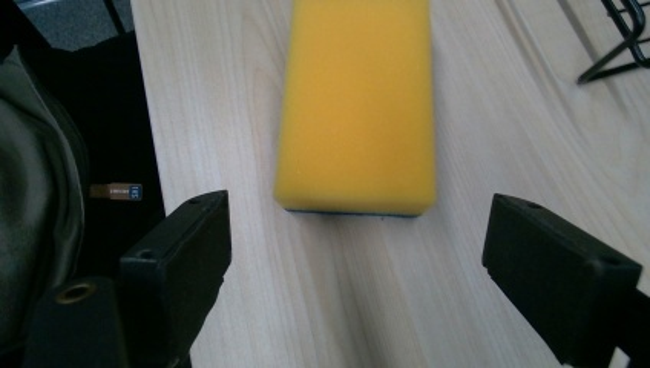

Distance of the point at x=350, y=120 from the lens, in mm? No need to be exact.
150 mm
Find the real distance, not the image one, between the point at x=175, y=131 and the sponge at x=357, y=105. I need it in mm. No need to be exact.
107 mm
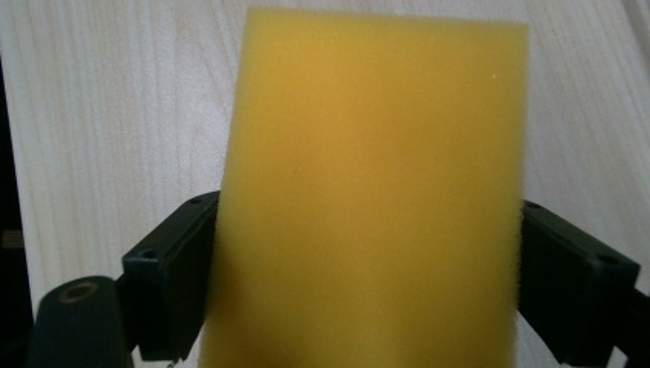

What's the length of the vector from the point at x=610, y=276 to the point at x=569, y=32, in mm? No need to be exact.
91 mm
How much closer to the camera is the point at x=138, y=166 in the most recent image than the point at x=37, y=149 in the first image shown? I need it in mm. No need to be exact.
133 mm
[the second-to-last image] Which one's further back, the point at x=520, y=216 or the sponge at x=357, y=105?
the sponge at x=357, y=105
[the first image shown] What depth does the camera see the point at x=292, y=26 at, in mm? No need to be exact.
164 mm
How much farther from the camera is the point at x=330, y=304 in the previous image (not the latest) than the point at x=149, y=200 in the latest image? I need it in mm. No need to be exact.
49 mm
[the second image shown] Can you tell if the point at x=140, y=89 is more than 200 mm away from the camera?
no
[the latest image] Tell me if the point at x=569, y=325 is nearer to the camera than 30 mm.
no
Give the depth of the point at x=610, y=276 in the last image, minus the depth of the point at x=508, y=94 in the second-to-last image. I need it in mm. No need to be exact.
-125 mm
